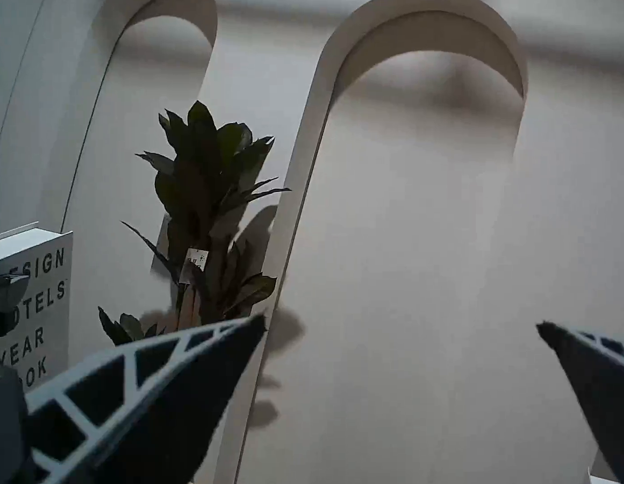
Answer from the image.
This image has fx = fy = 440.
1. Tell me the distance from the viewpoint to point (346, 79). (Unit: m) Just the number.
1.80
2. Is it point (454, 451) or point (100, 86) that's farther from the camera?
point (100, 86)
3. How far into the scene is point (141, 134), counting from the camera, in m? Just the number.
2.18
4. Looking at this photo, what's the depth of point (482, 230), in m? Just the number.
1.56
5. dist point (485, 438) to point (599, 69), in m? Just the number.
1.31
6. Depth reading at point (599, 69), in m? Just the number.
1.25
